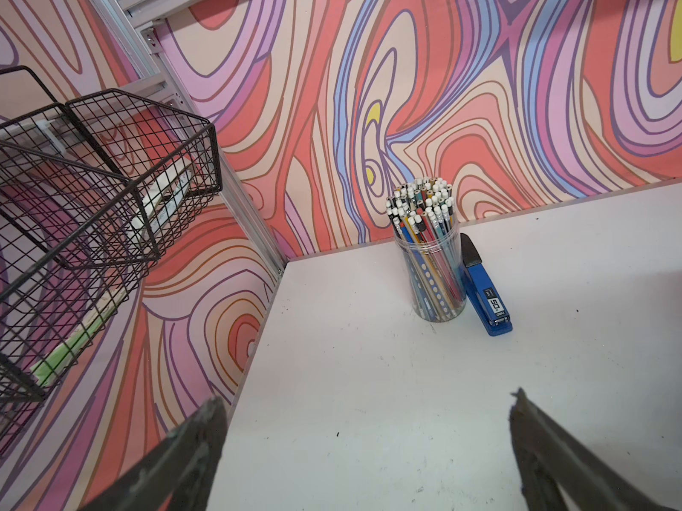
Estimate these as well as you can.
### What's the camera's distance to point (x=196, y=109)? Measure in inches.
It's about 19.9 in away.

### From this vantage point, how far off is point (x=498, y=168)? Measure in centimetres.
Point (x=498, y=168) sits about 50.8 cm away.

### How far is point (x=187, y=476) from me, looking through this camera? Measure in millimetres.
85 mm, roughly.

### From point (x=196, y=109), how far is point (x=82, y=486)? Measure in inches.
It's about 19.3 in.

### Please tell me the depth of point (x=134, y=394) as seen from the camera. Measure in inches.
Around 14.6 in.

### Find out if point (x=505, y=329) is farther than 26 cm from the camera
Yep.

